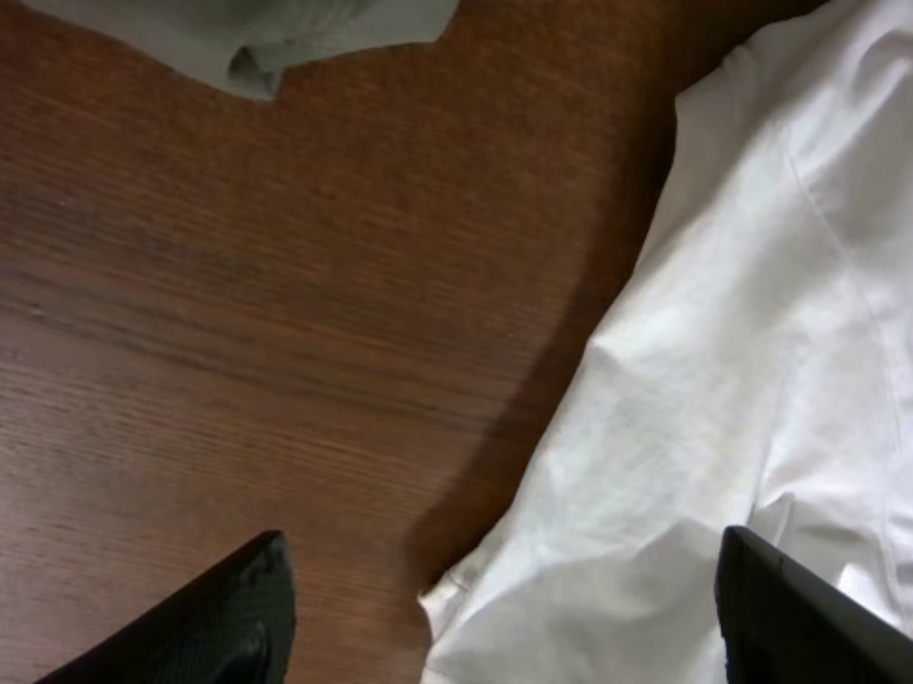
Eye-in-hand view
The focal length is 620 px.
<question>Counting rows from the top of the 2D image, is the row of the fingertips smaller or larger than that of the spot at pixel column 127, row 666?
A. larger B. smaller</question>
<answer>B. smaller</answer>
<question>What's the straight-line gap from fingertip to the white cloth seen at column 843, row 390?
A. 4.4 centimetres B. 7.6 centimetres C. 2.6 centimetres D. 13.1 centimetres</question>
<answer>D. 13.1 centimetres</answer>
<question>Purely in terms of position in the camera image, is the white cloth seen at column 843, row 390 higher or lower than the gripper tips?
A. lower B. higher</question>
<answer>B. higher</answer>
